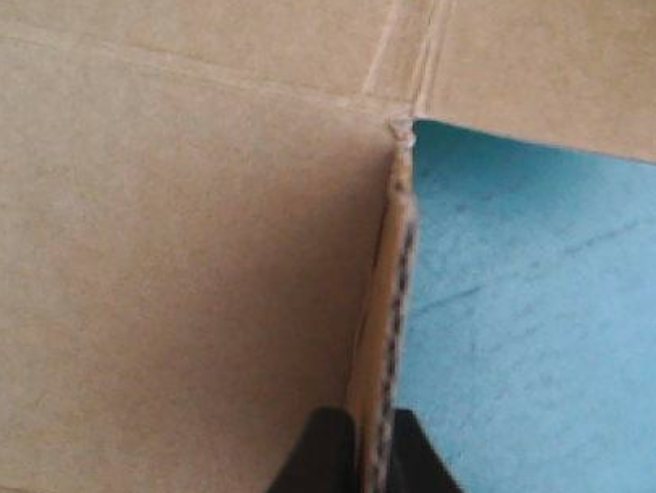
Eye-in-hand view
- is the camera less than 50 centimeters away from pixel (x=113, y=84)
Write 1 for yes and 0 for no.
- 1
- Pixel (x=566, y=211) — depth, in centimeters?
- 25.3 centimeters
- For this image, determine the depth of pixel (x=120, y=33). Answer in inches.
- 8.8 inches
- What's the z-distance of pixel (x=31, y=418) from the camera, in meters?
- 0.233 meters
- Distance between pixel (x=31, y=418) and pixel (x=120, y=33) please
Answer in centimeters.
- 11.2 centimeters
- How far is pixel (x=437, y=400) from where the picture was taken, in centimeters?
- 25.2 centimeters
